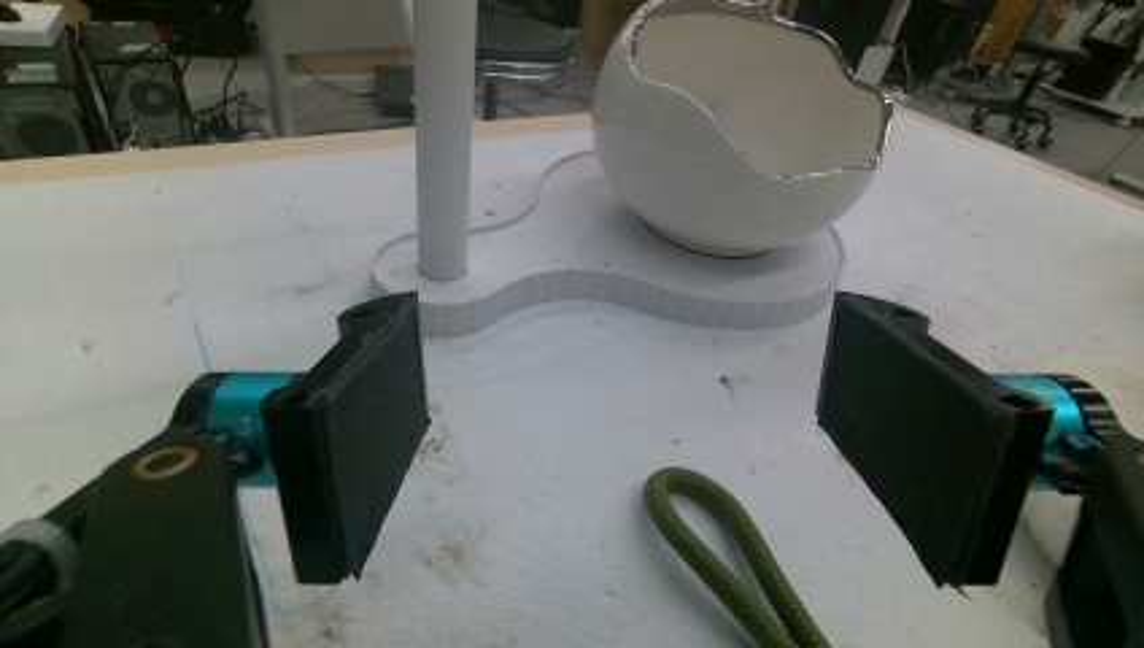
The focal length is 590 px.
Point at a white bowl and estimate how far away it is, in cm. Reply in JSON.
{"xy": [700, 171], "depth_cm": 23.9}
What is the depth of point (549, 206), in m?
0.31
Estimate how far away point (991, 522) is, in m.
0.07
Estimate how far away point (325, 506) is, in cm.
7.1
